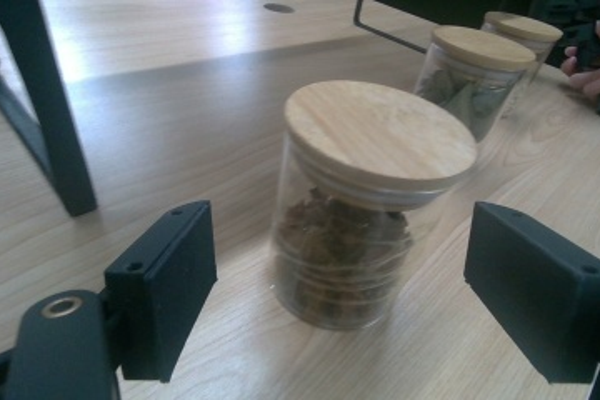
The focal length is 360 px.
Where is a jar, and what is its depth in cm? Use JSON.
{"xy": [379, 150], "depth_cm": 11.1}
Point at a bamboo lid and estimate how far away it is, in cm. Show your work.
Pixel: (477, 47)
Edges: (432, 36), (530, 61)
Span in the image = √((530 - 432)² + (61 - 36)²) = 101 px
Physical span ≈ 6.2 cm
Distance = focal length × physical span / span in the image = 360 × 6.2 / 101 = 22.1 cm
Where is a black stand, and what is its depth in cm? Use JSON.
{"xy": [49, 137], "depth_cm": 15.0}
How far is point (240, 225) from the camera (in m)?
0.198
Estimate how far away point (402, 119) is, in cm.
12.9
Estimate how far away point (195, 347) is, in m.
0.144
